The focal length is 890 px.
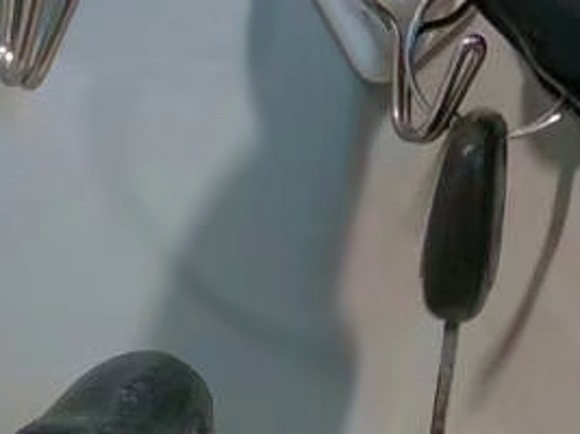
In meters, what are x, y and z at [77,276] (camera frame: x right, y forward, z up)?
(-0.033, 0.146, -0.010)

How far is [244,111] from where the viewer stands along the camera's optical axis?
0.156 meters

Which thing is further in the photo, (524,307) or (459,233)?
(524,307)

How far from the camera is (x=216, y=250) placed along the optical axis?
0.158m

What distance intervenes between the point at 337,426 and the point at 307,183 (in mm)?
50

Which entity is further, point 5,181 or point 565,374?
point 565,374

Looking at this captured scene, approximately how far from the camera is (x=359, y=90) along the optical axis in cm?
16.7

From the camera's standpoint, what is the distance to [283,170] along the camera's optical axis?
0.532 ft

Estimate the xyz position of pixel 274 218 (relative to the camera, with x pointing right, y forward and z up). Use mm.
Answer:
(-2, 163, -1)

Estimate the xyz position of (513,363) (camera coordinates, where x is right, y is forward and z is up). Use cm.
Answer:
(5.1, 19.8, -3.4)

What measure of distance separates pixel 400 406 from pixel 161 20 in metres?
0.090

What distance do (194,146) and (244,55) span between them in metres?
0.017

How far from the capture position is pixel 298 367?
170mm

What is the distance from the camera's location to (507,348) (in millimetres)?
196

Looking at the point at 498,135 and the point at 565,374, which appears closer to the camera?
the point at 498,135

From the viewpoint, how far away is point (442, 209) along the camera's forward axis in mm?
146

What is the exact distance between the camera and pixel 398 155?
174 millimetres

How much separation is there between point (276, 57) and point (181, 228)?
0.034 m

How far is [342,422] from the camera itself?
176mm

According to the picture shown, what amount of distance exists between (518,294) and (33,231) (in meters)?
0.106

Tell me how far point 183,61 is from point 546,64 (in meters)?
0.057
